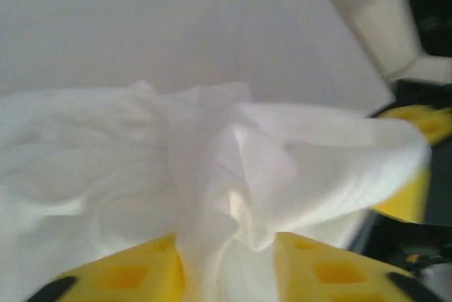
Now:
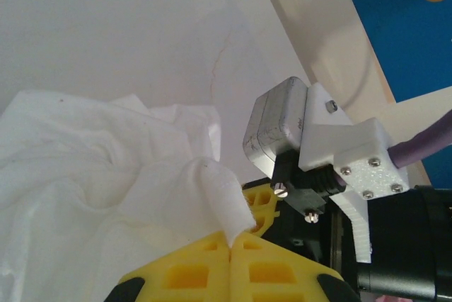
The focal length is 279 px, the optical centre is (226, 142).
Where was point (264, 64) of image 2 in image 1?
[297, 23]
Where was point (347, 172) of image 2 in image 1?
moved
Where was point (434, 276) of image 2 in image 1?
moved
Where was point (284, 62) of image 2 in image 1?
[320, 17]
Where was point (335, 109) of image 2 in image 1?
moved
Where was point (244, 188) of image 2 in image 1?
moved
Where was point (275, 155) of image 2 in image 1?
moved
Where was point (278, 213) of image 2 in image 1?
moved
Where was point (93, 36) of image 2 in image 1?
[87, 19]
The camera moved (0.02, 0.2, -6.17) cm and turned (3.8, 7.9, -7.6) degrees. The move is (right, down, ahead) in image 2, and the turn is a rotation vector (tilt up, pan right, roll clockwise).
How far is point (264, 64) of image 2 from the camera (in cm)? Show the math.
Same point in image 1: (297, 23)
Lens distortion: small
Corrected for the turn = (297, 23) rotated by (-3.8, -7.9, 7.6) degrees = (269, 55)
Disparity in y = 55 - 64 = -9 px, too small to triangulate
Depth ≈ 52.0 cm
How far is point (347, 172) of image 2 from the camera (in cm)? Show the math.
Same point in image 1: it moved, so can't triangulate
Depth ≈ 9.3 cm
